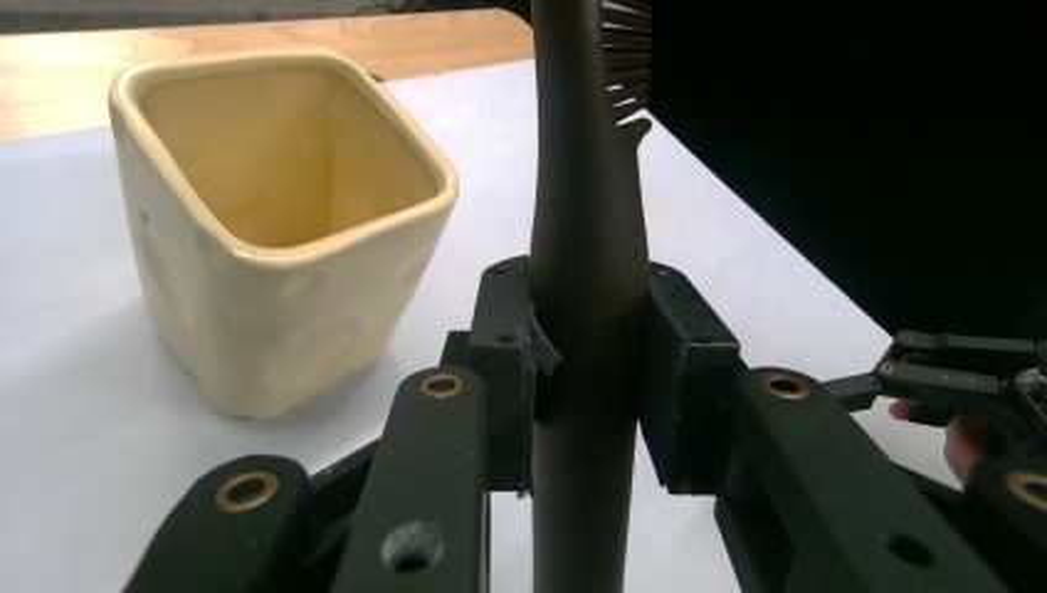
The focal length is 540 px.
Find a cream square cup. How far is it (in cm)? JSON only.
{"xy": [290, 179], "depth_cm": 22.3}
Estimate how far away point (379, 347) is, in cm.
23.2
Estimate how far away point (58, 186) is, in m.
0.239
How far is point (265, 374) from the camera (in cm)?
17.7
